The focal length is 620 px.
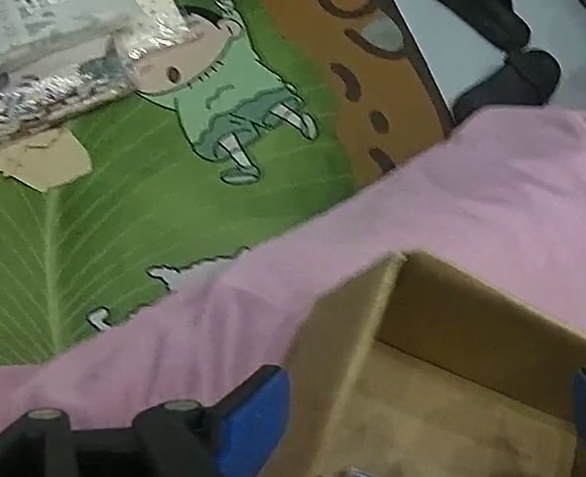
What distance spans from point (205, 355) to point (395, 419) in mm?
90

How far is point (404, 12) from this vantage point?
3.404 feet

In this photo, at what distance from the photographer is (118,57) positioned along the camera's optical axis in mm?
830

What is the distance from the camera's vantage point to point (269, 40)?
0.939m

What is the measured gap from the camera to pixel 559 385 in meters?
0.253

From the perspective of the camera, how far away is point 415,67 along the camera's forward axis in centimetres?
98.2

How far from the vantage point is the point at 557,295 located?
1.059 feet

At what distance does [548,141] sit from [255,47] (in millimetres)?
625

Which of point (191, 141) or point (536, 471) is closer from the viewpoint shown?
point (536, 471)

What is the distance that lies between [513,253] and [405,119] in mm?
632

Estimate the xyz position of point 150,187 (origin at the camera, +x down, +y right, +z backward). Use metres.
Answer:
(-0.065, -0.187, -0.792)

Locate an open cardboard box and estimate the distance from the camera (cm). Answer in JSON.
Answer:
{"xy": [490, 340], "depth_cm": 24.3}

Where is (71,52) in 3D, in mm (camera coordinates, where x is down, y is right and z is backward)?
(-248, -316, -796)

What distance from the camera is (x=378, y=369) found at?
0.917ft

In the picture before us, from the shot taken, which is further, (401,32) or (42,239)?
(401,32)

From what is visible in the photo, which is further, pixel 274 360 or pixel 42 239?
pixel 42 239

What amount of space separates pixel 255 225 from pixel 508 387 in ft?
1.822

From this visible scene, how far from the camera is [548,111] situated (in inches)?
16.89
